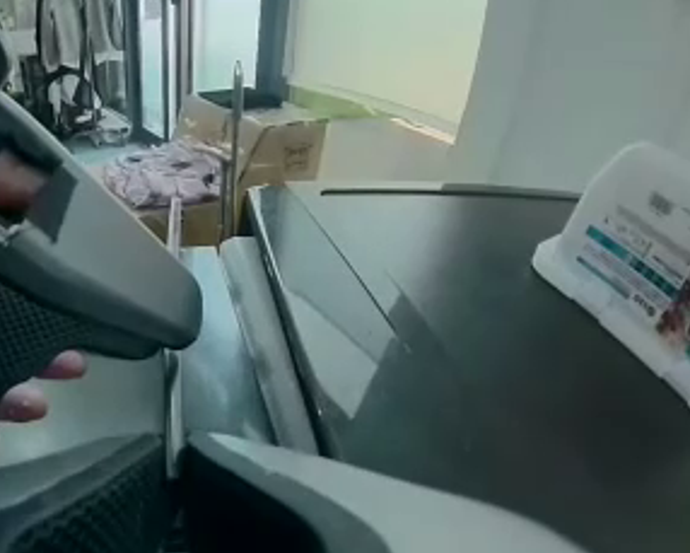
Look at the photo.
What's the camera depth reading for the spot at (119, 286)?
1) 58 millimetres 2) 154 millimetres 3) 95 millimetres 4) 36 millimetres
Answer: 3)
depth of the spot at (293, 271)
1) 326 millimetres 2) 107 millimetres 3) 187 millimetres
Answer: 3)
Please report the distance between the lens and the spot at (172, 8).
1) 2422 millimetres 2) 5576 millimetres 3) 3675 millimetres 4) 1596 millimetres
Answer: 4)
Ranking the spot at (37, 351) and the spot at (184, 56) by distance from the camera, which comes out farther?
1) the spot at (37, 351) 2) the spot at (184, 56)
Answer: 2)
Estimate depth: the spot at (338, 245).
1) 216 millimetres 2) 141 millimetres
Answer: 1)
Along the viewing direction, how far away is the spot at (449, 68)?
1) 247 millimetres 2) 510 millimetres 3) 2170 millimetres 4) 1052 millimetres
Answer: 4)
